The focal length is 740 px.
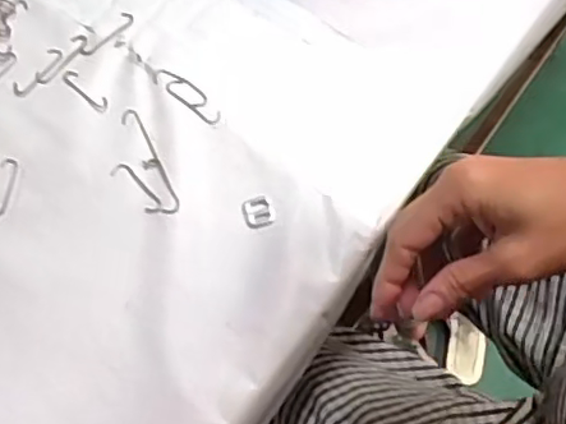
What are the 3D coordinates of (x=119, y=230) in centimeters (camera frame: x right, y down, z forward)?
(-10.1, 1.2, 45.6)

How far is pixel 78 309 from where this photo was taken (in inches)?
17.18

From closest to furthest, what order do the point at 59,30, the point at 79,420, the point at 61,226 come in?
the point at 79,420 < the point at 61,226 < the point at 59,30

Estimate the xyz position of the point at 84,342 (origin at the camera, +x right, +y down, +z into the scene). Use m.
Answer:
(-0.116, 0.077, 0.429)

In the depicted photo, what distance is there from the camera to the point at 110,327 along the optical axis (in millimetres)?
432

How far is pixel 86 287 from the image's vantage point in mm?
442

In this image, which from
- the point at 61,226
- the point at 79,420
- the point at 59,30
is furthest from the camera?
the point at 59,30

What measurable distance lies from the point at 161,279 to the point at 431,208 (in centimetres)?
17.3

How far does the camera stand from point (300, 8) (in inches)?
20.24

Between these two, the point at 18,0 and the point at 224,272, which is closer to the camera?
the point at 224,272

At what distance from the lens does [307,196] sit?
0.467 meters

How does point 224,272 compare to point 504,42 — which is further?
point 504,42

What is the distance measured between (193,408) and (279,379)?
5.1 centimetres

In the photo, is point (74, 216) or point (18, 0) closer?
point (74, 216)

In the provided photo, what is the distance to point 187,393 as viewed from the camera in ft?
1.376

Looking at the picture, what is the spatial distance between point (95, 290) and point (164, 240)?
0.051m

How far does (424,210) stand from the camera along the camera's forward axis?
358mm

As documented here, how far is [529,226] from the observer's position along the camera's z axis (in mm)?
335

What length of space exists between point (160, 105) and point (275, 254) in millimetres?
129

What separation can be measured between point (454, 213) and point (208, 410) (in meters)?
0.178

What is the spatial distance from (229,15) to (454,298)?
0.858 feet

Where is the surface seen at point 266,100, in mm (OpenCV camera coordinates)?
(-11, -74, 490)

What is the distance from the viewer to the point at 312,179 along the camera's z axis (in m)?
0.471
